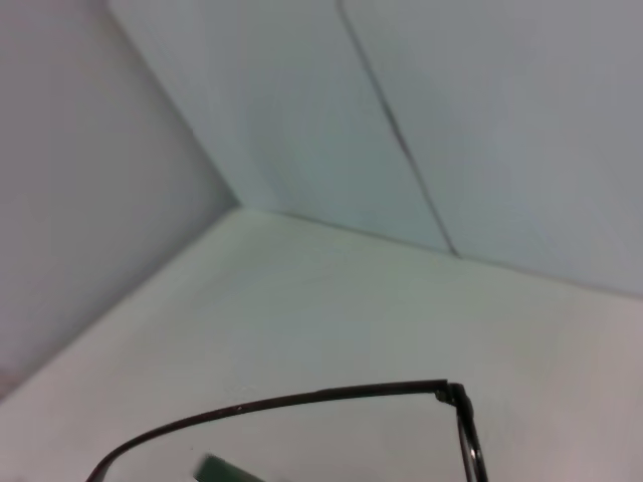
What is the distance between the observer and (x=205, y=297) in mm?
718

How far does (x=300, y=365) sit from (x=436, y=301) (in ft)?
0.44

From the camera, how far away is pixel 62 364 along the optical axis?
0.74 metres

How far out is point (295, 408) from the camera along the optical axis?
0.51m

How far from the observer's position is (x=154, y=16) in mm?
648

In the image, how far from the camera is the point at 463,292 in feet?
1.72

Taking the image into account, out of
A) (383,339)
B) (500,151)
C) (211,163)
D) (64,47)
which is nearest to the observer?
(500,151)

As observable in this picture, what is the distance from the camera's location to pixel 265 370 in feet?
1.86

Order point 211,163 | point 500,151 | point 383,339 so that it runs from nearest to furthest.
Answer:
point 500,151, point 383,339, point 211,163

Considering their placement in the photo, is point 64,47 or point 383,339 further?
point 64,47

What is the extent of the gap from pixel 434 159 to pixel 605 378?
0.20 meters

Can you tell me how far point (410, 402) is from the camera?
1.506 ft

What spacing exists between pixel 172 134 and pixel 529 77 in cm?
54.5

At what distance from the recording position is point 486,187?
0.46 metres

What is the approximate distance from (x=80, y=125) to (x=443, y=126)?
0.47m

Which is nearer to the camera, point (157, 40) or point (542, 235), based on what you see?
point (542, 235)

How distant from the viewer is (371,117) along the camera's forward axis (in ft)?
1.64

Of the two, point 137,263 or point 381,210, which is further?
point 137,263

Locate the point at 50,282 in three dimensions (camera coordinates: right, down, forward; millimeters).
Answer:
(-331, 48, 733)

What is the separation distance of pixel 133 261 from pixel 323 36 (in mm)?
454

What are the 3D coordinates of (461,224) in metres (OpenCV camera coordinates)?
(0.114, -0.016, 0.522)

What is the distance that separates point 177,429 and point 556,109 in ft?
1.37

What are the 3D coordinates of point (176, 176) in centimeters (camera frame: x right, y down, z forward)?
(-20.3, -8.9, 81.4)
